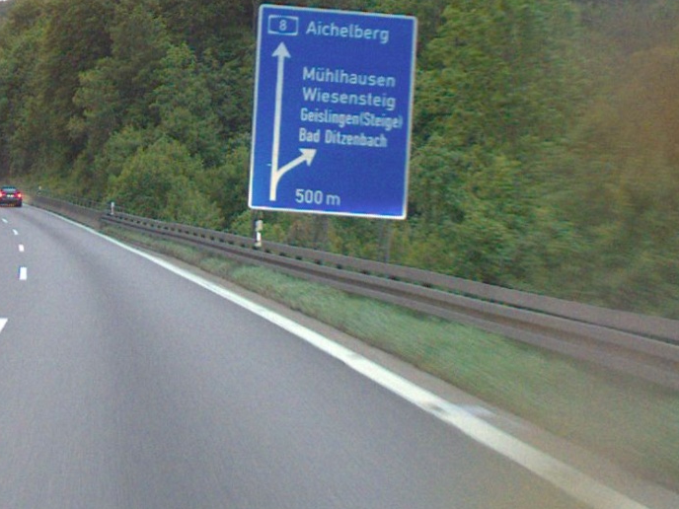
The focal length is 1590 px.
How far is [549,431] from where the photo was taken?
1201 centimetres

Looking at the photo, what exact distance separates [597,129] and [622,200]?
4.10 meters

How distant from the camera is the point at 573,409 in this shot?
1196 centimetres

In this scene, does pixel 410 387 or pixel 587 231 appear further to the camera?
pixel 587 231

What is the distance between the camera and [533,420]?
1263cm

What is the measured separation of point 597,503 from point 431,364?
7780 mm

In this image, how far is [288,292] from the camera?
91.5 feet

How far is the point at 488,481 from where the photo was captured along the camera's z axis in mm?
9474

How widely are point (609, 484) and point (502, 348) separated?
6.04 meters

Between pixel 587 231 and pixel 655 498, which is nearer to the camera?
pixel 655 498

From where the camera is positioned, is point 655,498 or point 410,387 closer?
point 655,498

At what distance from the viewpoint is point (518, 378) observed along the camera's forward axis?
1396 centimetres

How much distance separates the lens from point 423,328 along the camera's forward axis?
17.9 m

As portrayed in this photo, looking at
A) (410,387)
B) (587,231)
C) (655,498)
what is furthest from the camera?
(587,231)

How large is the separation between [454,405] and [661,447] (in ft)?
10.9

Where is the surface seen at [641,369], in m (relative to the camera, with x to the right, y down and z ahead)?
(2.33, 0.85, 12.84)

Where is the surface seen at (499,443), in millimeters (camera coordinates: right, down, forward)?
(1088, 1229, 11173)

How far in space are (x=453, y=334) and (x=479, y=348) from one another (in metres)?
0.83

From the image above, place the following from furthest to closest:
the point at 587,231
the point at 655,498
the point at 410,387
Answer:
the point at 587,231 > the point at 410,387 > the point at 655,498

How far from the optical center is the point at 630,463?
10.5m

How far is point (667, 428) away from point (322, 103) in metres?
35.3

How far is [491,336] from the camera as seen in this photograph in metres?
16.3

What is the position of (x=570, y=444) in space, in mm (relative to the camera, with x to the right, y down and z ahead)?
(1574, 1241, 11266)
